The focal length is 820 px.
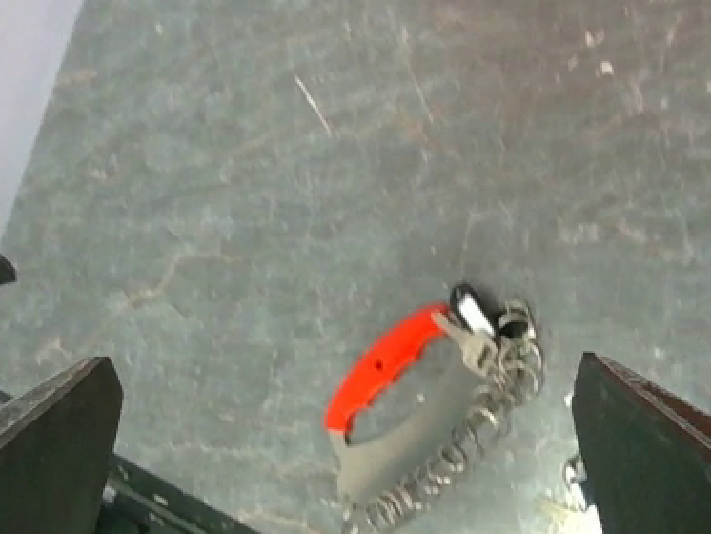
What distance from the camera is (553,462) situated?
46.2 cm

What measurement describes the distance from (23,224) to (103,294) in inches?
6.56

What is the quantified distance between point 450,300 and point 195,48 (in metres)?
0.376

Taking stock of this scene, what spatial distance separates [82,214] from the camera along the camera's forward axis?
781 millimetres

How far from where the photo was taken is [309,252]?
1.986 feet

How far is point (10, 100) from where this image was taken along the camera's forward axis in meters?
0.898

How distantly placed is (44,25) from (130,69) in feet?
0.629

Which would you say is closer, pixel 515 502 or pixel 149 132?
pixel 515 502

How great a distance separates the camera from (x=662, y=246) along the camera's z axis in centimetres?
45.7

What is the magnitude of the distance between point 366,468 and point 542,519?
12.2cm

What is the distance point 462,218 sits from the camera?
53.7 centimetres

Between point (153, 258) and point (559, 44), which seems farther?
point (153, 258)

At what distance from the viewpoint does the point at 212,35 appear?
2.402 ft

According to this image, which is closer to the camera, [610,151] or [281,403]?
[610,151]

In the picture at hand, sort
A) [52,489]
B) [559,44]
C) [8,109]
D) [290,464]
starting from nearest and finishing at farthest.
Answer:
[52,489], [559,44], [290,464], [8,109]

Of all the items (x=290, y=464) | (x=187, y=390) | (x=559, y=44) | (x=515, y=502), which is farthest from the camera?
(x=187, y=390)

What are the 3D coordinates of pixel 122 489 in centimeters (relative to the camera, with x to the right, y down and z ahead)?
(-18.8, 17.9, 66.0)

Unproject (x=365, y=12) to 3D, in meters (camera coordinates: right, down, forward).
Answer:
(0.007, -0.195, 0.632)

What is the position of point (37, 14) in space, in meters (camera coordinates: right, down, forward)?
(-0.350, -0.278, 0.904)

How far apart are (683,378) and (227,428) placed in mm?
327

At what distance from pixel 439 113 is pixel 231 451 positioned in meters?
0.285

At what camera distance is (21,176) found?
0.909 m

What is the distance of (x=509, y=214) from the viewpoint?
0.518 metres
